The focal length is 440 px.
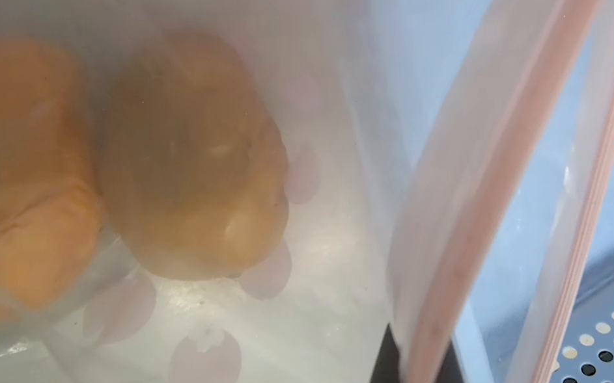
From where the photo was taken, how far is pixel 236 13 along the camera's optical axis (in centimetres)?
20.5

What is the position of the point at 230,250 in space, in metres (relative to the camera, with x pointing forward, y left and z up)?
(0.185, 0.026, -0.019)

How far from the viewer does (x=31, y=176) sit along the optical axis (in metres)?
0.179

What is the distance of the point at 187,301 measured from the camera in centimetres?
23.7

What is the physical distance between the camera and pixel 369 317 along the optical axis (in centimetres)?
25.9

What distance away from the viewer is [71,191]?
182 mm

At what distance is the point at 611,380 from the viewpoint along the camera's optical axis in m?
0.244

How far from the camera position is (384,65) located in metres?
0.220

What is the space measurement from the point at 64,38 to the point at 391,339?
179 millimetres

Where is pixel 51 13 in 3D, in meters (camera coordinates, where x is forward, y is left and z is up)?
(0.195, 0.100, 0.069)

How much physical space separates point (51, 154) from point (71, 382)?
10.5 centimetres

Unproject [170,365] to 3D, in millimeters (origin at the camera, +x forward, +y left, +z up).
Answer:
(245, 59, -73)

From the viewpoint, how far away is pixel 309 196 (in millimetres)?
235

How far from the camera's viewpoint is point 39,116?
183 mm

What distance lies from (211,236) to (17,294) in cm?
6.4

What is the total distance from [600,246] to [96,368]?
0.981 feet
